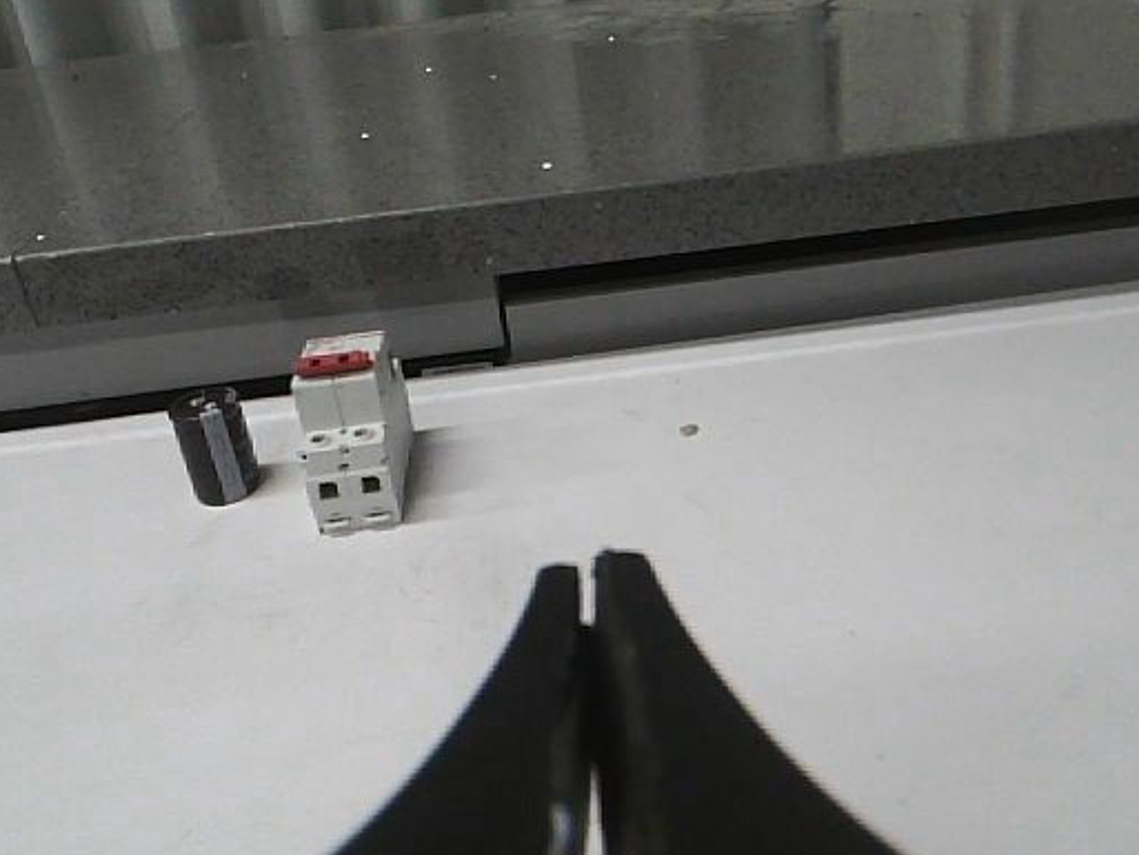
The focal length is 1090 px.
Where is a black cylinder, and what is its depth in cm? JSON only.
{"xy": [207, 420], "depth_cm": 47.4}
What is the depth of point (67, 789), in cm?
35.2
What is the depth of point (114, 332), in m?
0.563
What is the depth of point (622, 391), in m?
0.543
